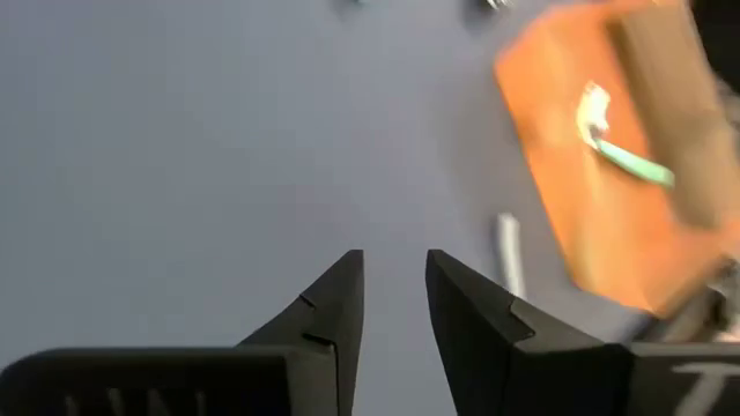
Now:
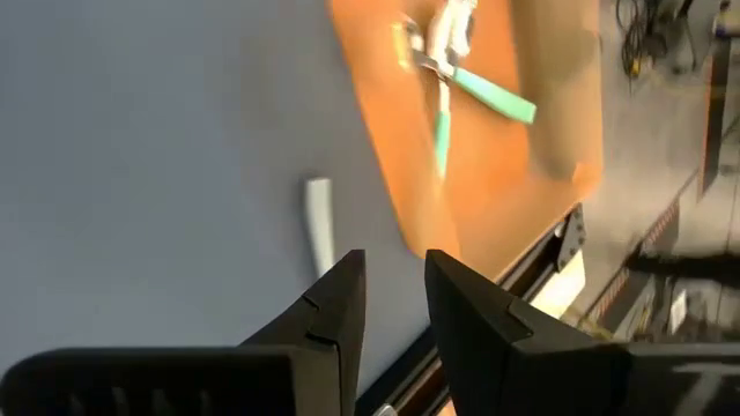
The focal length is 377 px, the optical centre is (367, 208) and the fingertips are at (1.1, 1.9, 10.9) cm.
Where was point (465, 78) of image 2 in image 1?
[608, 148]
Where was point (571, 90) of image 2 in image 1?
[700, 154]
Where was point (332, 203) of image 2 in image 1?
[516, 240]
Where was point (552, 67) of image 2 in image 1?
[677, 139]
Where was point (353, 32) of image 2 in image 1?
[521, 117]
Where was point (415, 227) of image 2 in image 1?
[582, 268]
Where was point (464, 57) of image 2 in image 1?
[604, 131]
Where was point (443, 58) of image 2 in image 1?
[587, 134]
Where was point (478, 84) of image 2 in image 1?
[619, 154]
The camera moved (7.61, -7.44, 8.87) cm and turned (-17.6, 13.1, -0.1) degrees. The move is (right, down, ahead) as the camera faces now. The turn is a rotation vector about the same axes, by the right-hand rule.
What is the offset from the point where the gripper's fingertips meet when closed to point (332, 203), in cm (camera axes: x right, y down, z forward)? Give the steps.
In image 1: (516, 240)
Lens distortion: small
With the camera's turn undone = (516, 240) rotated by (17.6, -13.1, 0.1) degrees = (425, 124)
Shift in x = 425 − 332 = 93 px
Pixels from centre = 425 − 367 = 58 px
Depth = (focal length × move right − pixels from centre × move ahead) ÷ shift = (377 × 7.61 − 58 × 8.87) ÷ 93 = (2868.97 − 514.46) ÷ 93 = 2354.51 ÷ 93 = 25.3 cm
Right of the camera = (x − centre x) × depth ÷ focal length = (332 − 367) × 25.3 ÷ 377 = -2.3 cm
Down from the camera = (y − centre y) × depth ÷ focal length = (203 − 208) × 25.3 ÷ 377 = -0.3 cm
Offset = (right, down, depth) − fingertips = (-2.3, -0.3, 25.3) − (1.1, 1.9, 10.9) = (-3.4, -2.2, 14.4) cm
Between the fingers? no
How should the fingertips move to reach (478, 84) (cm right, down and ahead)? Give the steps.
In image 1: (619, 154)
Lens distortion: too large to triangulate
Estimated depth ≈ 29.7 cm
Right of the camera = (x − centre x) × depth ÷ focal length = (478 − 367) × 29.7 ÷ 377 = 8.7 cm
Down from the camera = (y − centre y) × depth ÷ focal length = (84 − 208) × 29.7 ÷ 377 = -9.8 cm
Offset = (right, down, depth) − fingertips = (8.7, -9.8, 29.7) − (1.1, 1.9, 10.9) = (7.6, -11.7, 18.8) cm
Between the fingers? no
